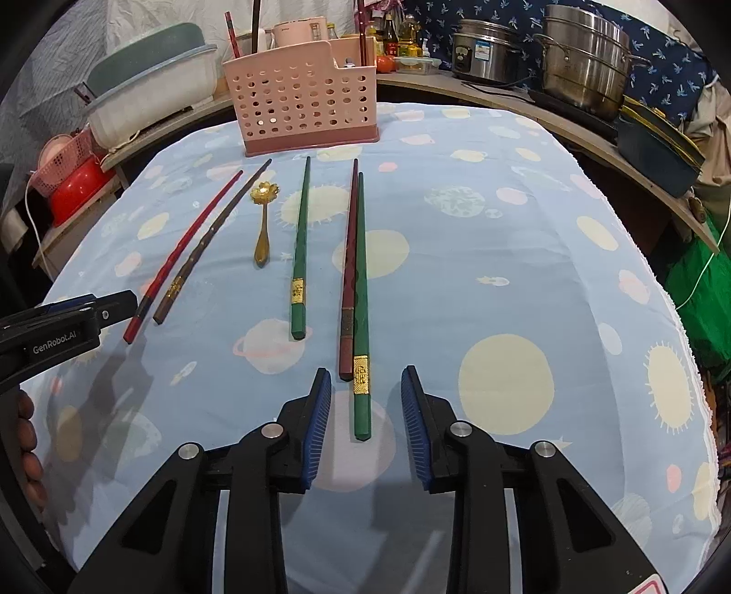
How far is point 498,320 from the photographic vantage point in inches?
5.73

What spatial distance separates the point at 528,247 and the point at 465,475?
6.77 inches

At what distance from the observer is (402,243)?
19.2 cm

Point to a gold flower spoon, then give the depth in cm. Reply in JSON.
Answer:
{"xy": [264, 225], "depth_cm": 22.0}

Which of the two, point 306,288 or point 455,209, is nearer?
point 306,288

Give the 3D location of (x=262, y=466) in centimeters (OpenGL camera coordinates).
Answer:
(-2.7, -4.1, -6.1)

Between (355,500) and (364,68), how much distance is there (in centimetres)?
38.2

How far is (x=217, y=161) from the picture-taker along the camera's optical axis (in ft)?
1.067

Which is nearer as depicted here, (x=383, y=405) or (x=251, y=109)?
(x=383, y=405)

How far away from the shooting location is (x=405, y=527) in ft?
0.288

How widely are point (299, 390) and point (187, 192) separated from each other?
30.9 centimetres

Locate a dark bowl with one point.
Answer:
(658,146)

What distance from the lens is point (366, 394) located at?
0.125 meters

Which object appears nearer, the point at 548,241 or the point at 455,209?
the point at 548,241

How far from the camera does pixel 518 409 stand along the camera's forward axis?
0.114 m

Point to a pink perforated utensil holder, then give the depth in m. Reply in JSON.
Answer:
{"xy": [306, 110], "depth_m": 0.280}

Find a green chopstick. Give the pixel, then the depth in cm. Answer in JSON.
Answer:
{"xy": [299, 251], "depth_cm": 19.2}

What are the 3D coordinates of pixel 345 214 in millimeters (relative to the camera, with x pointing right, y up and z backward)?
(-18, 74, -220)

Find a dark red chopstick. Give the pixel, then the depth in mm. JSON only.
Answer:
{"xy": [349, 273], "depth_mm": 175}

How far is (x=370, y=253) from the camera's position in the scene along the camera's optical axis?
0.619 ft

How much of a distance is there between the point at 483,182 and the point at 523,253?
0.337 ft

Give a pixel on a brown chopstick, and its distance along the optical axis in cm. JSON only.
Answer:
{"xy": [205, 239], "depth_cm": 21.3}

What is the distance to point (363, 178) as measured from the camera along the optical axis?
25.5cm
